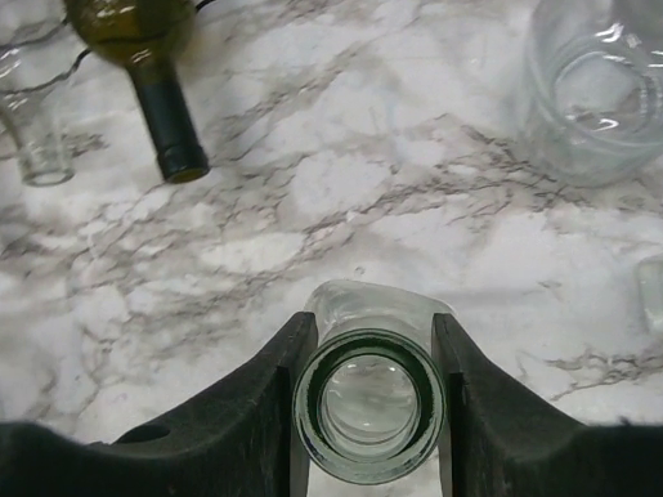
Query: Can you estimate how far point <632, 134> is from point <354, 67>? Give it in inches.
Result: 8.3in
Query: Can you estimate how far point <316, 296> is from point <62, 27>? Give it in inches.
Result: 10.9in
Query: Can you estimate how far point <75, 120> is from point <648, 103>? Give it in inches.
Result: 15.3in
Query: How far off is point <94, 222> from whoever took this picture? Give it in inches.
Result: 16.9in
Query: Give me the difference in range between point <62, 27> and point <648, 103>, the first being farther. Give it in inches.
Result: 9.4in
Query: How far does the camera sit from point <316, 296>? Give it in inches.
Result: 14.8in
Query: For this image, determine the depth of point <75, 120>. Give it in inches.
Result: 17.1in
